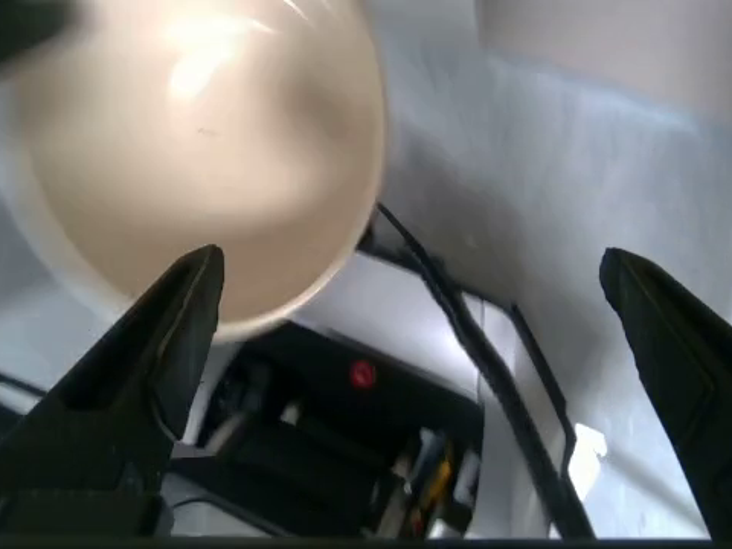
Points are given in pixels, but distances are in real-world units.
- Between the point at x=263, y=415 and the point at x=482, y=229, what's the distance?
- 392 millimetres.
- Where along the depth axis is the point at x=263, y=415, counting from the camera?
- 527 millimetres.
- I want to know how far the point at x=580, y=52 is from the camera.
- 520 millimetres.
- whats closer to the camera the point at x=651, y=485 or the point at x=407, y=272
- The point at x=407, y=272.
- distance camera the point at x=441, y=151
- 714 millimetres.
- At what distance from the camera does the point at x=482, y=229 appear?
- 709 millimetres.
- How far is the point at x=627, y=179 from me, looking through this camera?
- 652 millimetres.
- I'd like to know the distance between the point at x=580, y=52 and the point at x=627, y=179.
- 210 millimetres.
